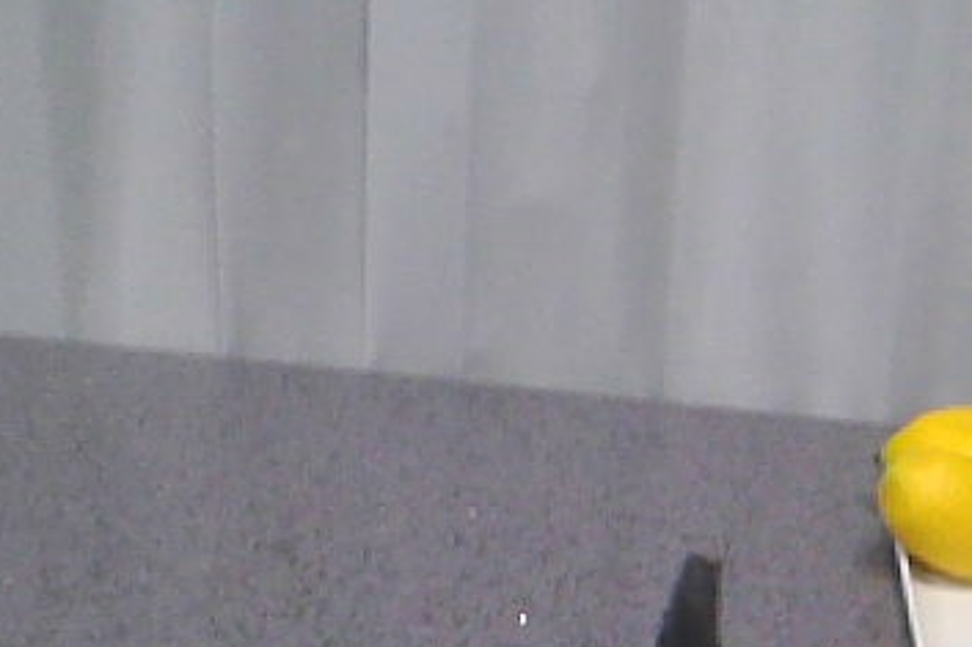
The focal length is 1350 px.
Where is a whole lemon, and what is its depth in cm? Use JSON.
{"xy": [948, 507], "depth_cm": 61.7}
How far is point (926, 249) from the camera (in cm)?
79.4
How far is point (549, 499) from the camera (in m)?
0.696
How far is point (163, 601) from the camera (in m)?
0.578
